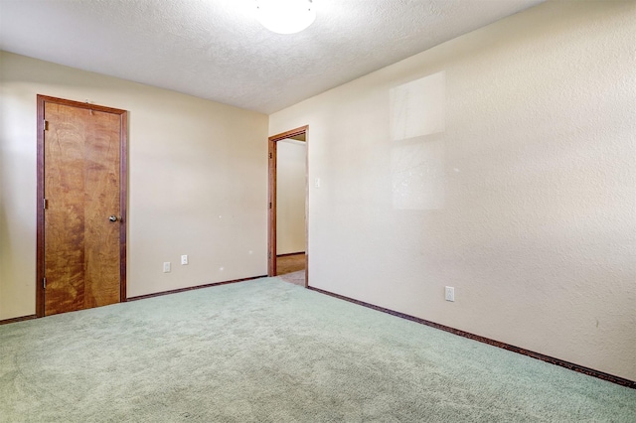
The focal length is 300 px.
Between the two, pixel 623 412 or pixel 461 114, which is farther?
pixel 461 114

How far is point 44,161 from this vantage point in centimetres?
292

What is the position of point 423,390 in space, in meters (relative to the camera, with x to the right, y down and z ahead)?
(0.61, 1.03, 1.70)

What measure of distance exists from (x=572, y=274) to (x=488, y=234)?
1.85 ft

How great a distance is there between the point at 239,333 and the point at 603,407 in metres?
2.36

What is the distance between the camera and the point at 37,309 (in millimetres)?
2893

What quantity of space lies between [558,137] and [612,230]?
68 centimetres

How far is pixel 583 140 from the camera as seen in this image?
6.34 ft

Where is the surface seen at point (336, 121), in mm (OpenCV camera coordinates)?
(225, -1102, 3629)

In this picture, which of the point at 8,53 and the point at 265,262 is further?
the point at 265,262

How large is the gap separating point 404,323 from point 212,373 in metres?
1.72

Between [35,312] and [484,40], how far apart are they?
15.6ft

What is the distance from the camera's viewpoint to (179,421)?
1.44 m

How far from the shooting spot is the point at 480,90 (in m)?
2.39

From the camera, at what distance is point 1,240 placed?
2.74 m

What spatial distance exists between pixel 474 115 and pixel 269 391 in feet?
8.22

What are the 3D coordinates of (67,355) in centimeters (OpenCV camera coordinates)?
(-179, 103, 211)

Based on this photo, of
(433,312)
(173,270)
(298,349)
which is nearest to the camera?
(298,349)

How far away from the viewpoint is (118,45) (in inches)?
104

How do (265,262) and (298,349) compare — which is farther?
(265,262)

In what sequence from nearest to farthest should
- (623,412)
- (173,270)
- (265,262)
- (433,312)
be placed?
(623,412), (433,312), (173,270), (265,262)

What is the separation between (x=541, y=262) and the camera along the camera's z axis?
2.10m

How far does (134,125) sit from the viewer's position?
3467mm
